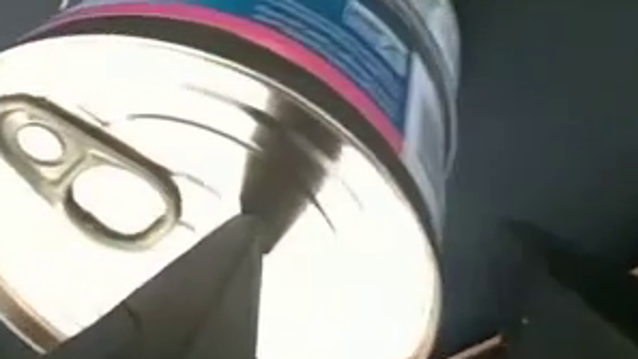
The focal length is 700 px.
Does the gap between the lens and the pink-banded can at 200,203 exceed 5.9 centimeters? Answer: Yes.
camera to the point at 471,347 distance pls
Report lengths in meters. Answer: Approximately 0.215 meters.
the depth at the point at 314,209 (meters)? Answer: It's roughly 0.109 meters from the lens.
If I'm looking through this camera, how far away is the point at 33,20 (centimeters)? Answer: I'd estimate 17.6 centimeters.
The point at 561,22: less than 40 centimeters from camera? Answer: Yes.
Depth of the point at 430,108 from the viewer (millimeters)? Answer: Somewhere near 125 millimeters.
